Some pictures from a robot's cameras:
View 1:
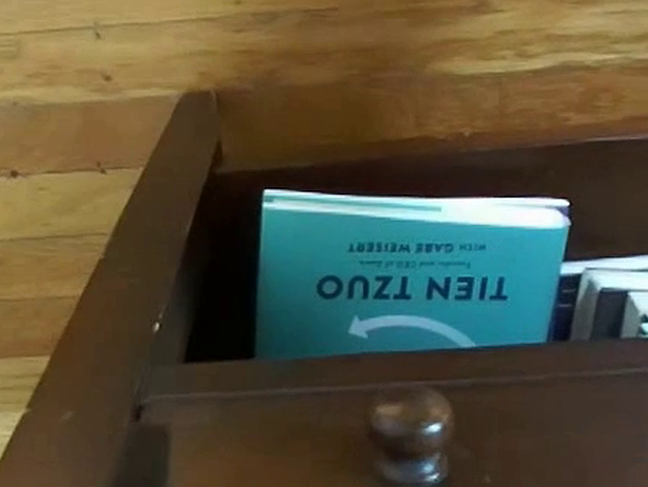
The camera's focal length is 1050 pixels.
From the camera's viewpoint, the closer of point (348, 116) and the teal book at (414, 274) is the teal book at (414, 274).
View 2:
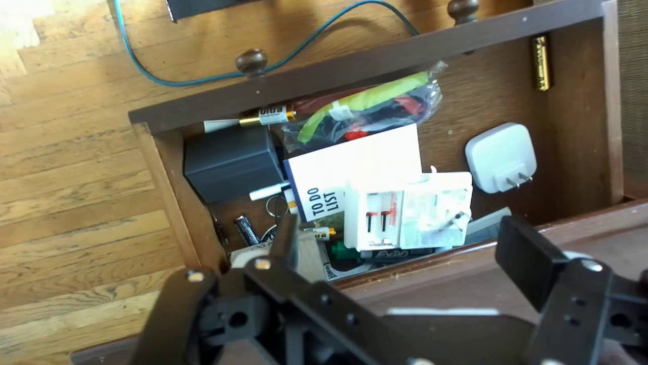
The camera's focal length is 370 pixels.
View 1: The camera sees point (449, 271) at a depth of 57.2 cm.
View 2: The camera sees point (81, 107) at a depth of 85.8 cm.
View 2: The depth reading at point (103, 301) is 98.4 cm.
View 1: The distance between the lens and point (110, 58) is 77.3 cm.
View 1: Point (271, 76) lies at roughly 77.8 cm from the camera.
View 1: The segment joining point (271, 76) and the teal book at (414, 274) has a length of 26.1 cm.
